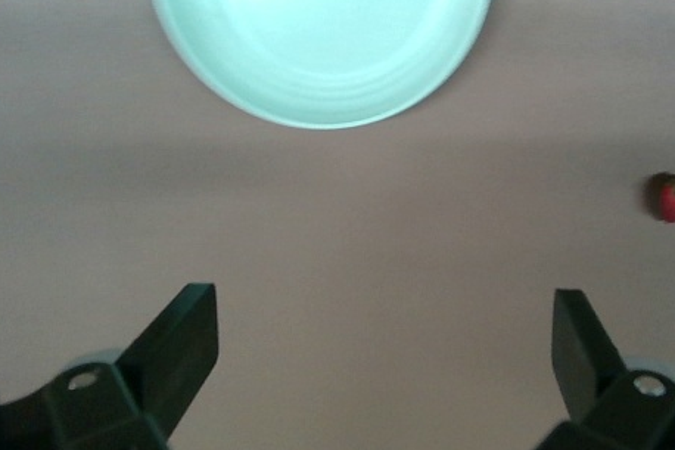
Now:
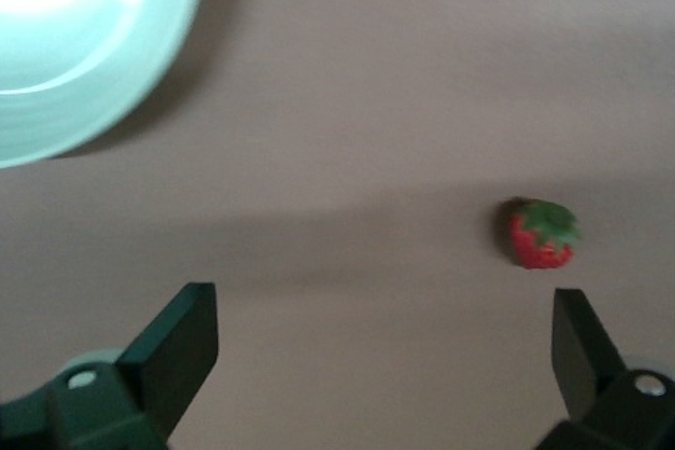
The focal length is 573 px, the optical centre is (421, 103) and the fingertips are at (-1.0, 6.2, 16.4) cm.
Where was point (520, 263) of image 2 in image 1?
[663, 217]
